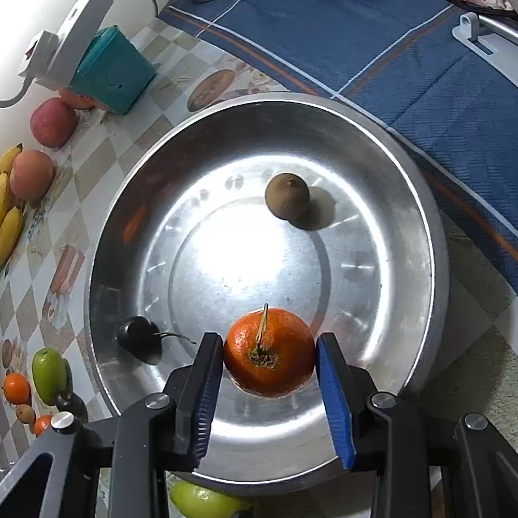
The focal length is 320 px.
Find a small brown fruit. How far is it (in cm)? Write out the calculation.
Position in the image: (286, 195)
Edge pixels: (287, 173), (287, 219)
Apparent size = 219 - 173 = 46 px
Physical size ≈ 2.6 cm
Distance = focal length × physical size / apparent size = 320 × 2.6 / 46 = 18.1 cm
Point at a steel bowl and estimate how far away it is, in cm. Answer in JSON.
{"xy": [417, 193], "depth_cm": 12.8}
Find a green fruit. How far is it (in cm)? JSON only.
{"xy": [205, 505], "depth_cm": 13.2}
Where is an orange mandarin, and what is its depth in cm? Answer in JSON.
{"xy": [270, 352], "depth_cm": 11.3}
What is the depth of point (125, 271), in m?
0.228
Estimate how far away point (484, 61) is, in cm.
15.4
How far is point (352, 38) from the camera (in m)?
0.206
